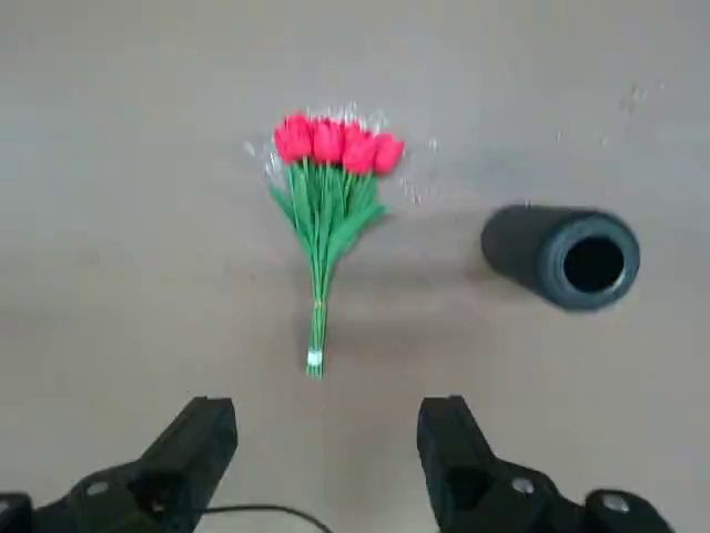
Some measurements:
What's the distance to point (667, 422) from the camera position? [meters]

0.604 m

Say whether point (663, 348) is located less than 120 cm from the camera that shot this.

yes

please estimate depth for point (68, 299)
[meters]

0.575 m

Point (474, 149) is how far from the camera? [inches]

21.0 in

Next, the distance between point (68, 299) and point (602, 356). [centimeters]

73.3 cm

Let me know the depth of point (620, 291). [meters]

0.369 m

